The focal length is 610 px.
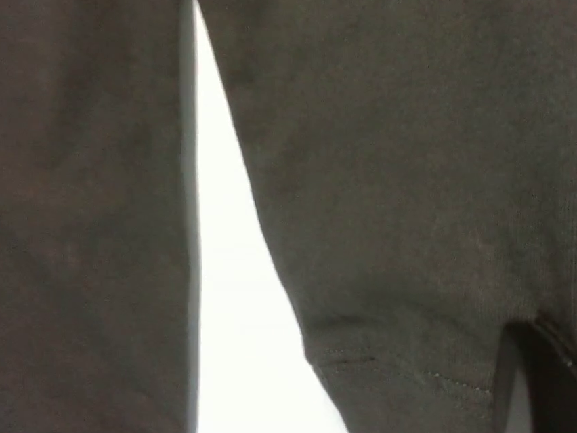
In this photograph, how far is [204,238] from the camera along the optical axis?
0.703 feet

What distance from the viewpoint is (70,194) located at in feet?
0.694

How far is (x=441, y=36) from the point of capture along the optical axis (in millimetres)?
169

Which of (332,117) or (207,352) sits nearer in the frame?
(332,117)

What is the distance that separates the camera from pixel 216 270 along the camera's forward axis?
21.7 cm

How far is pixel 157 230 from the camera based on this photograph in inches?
8.43

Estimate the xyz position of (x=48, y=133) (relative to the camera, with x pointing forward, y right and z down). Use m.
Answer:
(0.208, -0.079, -0.028)

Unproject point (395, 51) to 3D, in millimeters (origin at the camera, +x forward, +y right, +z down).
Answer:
(176, 31, -48)

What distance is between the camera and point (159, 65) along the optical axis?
0.673ft

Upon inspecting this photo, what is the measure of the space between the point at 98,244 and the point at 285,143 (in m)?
0.074

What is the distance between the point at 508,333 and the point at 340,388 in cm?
9.4

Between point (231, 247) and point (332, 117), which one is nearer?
point (332, 117)

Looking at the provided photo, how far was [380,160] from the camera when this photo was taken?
7.13 inches

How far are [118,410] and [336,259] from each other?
0.104 meters

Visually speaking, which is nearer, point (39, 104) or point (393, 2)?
point (393, 2)

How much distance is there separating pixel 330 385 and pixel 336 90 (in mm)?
93

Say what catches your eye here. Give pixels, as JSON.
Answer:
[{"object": "dark charcoal long-sleeved shirt", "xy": [429, 204]}]

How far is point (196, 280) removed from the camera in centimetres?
21.8
